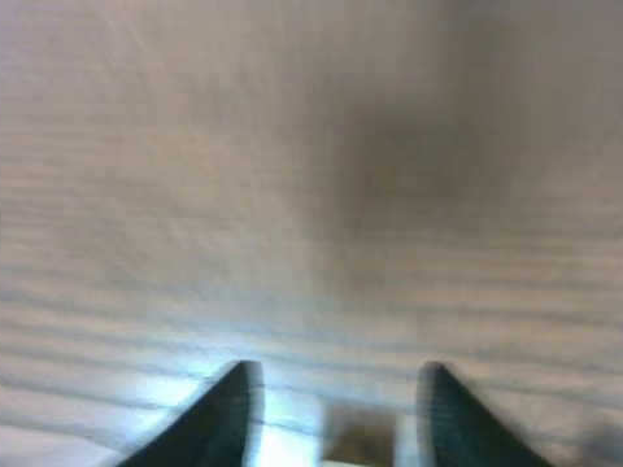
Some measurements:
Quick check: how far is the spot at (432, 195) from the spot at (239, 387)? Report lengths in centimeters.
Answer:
approximately 11.5 cm
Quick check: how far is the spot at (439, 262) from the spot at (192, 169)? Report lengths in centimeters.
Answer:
approximately 10.6 cm
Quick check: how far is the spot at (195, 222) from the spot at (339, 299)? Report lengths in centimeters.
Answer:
approximately 6.5 cm
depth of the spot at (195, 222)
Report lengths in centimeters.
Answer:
approximately 17.2 cm
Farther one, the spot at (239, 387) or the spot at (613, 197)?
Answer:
the spot at (613, 197)
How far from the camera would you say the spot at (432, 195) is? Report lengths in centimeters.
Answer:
approximately 16.6 cm
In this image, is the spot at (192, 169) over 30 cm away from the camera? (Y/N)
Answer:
N
